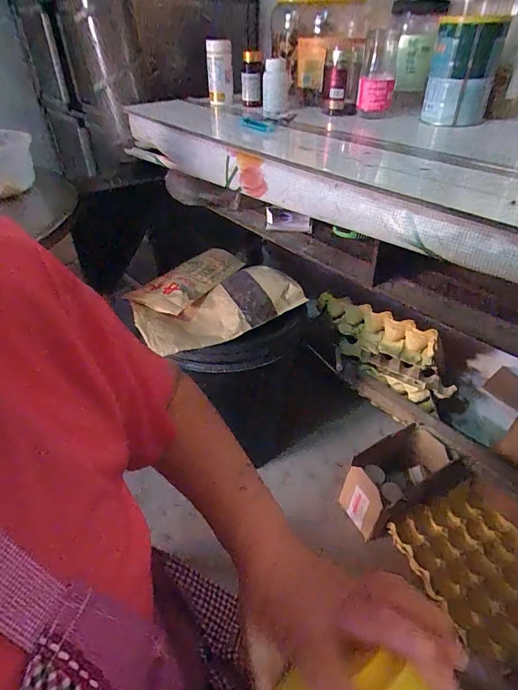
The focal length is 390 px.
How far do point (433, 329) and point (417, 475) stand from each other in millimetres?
344

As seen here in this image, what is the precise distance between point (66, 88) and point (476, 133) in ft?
3.66

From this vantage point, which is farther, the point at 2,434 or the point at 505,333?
the point at 505,333

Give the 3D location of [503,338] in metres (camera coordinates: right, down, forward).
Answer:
(0.305, -0.008, 0.482)

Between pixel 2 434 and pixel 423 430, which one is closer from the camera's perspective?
pixel 2 434

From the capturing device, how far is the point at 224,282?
2.644 ft

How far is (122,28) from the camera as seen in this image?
29.49 inches

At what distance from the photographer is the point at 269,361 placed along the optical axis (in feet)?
2.36

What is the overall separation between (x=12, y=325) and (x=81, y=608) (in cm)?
13.8

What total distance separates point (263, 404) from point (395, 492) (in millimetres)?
359

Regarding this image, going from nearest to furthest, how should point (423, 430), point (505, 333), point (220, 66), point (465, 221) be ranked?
point (465, 221) → point (505, 333) → point (220, 66) → point (423, 430)

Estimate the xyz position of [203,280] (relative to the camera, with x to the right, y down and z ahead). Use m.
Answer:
(-0.118, -0.138, 0.828)

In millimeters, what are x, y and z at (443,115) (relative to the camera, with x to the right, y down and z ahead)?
(298, -372, 625)

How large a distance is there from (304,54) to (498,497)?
979 mm

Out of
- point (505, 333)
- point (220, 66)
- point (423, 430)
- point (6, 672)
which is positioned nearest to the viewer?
point (6, 672)

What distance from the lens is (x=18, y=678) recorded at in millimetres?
153

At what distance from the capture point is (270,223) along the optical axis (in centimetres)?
69.4

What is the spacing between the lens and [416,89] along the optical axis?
69.7 centimetres

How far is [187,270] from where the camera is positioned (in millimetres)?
842

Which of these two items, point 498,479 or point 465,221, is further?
point 498,479

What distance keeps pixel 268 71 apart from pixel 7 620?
2.663 feet

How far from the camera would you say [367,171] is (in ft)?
1.93

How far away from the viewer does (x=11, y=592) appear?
15.8 cm
